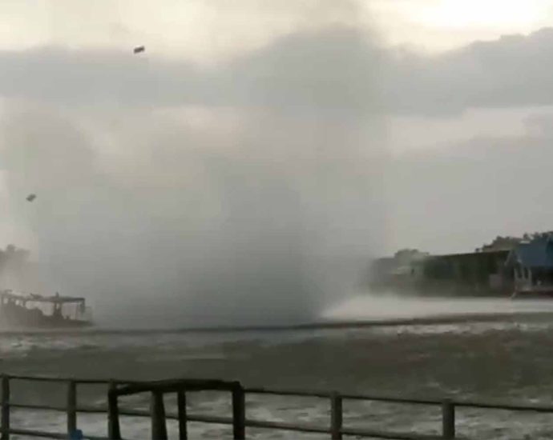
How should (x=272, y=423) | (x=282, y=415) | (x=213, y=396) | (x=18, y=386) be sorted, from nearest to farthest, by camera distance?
1. (x=272, y=423)
2. (x=282, y=415)
3. (x=213, y=396)
4. (x=18, y=386)

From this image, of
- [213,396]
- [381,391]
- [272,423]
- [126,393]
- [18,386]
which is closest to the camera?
[126,393]

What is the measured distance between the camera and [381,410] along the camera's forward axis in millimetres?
39469

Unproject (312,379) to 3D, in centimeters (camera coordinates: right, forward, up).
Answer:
(199, 6719, -893)

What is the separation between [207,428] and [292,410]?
330 inches

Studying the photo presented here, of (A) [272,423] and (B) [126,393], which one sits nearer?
(B) [126,393]

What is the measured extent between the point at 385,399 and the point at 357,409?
87.3 feet

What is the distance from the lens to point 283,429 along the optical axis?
50.4 ft

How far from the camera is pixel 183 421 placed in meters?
12.9

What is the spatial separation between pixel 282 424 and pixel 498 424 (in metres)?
20.1

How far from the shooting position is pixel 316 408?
40.0 metres

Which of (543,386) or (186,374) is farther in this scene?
(186,374)

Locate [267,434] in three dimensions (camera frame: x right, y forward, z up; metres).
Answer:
(-0.23, 30.30, -5.40)

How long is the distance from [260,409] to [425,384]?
23009 mm

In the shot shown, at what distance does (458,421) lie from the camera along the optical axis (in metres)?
35.2

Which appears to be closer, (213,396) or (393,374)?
(213,396)

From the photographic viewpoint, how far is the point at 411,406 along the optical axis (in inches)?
1574

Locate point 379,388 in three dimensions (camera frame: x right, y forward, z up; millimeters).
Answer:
(4964, 57969, -8132)

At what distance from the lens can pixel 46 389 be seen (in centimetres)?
6372

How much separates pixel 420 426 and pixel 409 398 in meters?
19.9

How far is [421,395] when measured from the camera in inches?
2061

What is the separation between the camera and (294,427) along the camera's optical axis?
15.0 meters

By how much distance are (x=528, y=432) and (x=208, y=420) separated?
744 inches
